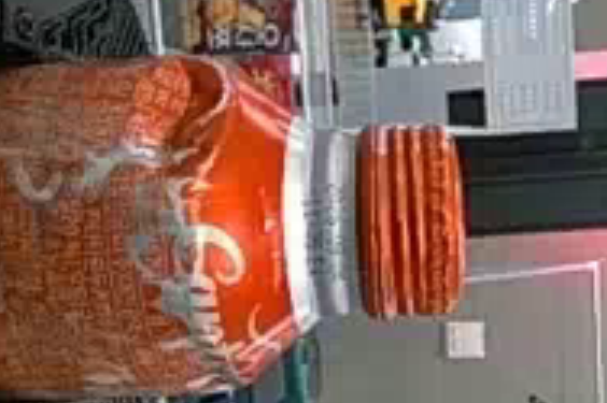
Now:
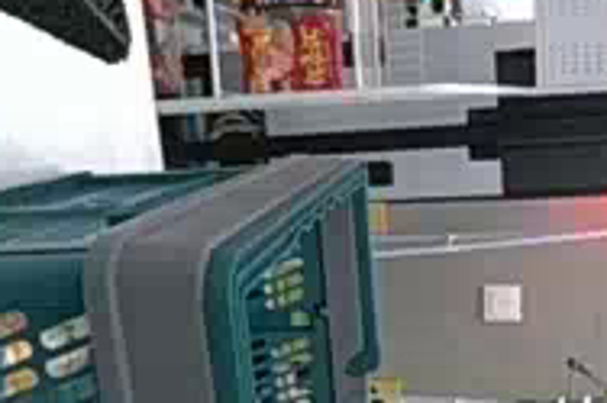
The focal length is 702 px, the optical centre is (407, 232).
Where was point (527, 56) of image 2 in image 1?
[477, 96]
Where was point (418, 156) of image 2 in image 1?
hidden
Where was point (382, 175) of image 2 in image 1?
hidden
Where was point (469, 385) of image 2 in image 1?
out of view
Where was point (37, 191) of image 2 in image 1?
out of view
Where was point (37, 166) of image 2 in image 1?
out of view
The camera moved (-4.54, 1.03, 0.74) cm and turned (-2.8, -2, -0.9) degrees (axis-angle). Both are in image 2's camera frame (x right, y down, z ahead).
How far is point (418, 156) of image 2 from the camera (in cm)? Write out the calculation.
Match in image 1: hidden, so can't triangulate
Depth ≈ 236.1 cm
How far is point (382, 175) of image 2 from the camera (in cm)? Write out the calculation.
Match in image 1: hidden, so can't triangulate
Depth ≈ 185.9 cm
